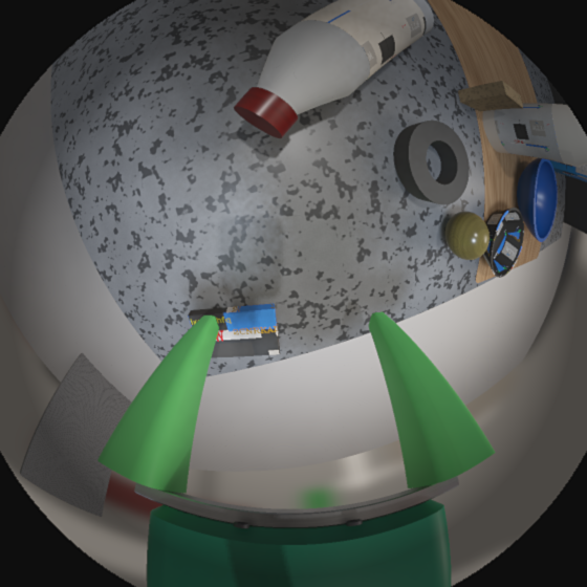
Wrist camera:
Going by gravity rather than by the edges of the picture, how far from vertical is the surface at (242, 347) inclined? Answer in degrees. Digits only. 90
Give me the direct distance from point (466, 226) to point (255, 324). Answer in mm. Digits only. 177
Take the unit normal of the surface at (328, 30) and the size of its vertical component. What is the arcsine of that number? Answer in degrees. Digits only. 83
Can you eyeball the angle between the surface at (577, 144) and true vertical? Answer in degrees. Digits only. 25
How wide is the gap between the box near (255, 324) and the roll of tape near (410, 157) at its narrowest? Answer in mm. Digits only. 132
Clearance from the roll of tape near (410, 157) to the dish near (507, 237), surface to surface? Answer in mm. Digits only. 58
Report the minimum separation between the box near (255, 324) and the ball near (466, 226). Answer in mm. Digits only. 147
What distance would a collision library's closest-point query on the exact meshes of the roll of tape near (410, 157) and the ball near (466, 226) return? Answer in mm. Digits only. 12
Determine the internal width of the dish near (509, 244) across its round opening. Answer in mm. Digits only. 72
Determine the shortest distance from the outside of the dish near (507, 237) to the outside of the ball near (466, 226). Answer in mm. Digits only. 21
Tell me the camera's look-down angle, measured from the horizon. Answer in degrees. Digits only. 60
